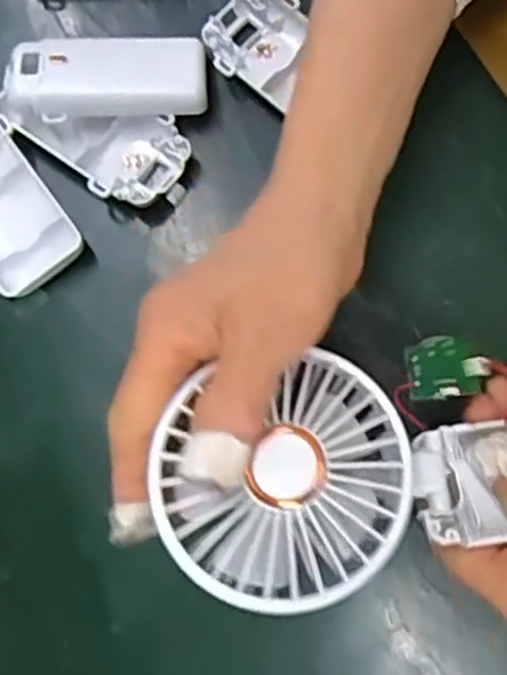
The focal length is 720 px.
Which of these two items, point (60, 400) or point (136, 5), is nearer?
point (60, 400)

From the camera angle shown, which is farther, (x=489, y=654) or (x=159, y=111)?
(x=159, y=111)

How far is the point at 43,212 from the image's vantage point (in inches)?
13.55

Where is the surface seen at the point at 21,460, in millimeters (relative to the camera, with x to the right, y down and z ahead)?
(-103, 55, 335)

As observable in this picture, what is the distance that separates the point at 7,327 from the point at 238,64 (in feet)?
0.56

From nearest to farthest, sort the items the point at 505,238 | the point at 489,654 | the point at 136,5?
the point at 489,654 → the point at 505,238 → the point at 136,5

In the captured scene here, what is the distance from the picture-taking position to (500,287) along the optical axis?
1.086 feet

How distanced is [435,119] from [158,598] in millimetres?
255

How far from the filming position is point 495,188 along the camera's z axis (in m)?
0.34

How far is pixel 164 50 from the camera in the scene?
35.4cm

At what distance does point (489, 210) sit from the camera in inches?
13.29

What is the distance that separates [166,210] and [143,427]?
148mm

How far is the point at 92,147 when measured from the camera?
0.36 meters

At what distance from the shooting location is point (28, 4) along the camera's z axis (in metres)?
0.39

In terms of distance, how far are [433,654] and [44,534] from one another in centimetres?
17.4

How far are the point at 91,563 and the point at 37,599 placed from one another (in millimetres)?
26

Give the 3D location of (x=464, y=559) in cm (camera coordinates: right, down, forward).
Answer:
(7.7, 8.1, 26.1)

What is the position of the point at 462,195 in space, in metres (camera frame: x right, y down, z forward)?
(0.102, -0.069, 0.340)

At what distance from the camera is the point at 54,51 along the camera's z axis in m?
0.35

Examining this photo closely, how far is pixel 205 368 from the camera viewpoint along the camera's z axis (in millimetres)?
251

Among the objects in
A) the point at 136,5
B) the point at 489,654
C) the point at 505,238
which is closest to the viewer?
the point at 489,654
